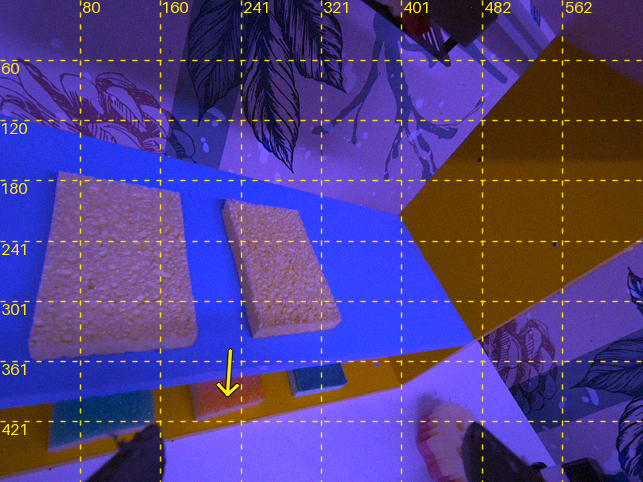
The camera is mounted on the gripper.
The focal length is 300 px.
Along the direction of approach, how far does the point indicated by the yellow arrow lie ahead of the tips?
15.1 centimeters
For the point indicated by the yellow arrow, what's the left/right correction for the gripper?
left by 7.9 centimeters
